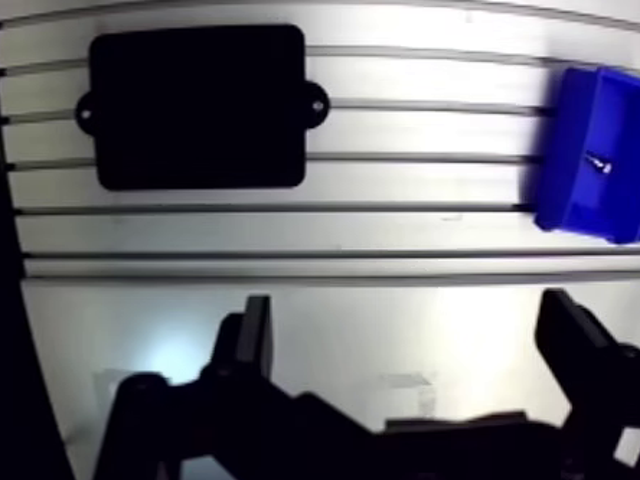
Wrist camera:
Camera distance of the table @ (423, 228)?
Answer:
548 mm
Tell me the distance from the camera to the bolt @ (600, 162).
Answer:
513 mm
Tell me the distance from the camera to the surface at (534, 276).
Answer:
569 mm
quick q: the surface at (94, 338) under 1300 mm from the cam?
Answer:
Yep
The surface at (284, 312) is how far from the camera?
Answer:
569 mm
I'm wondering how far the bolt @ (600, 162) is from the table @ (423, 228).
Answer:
201 mm
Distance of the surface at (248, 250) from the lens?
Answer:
550 mm
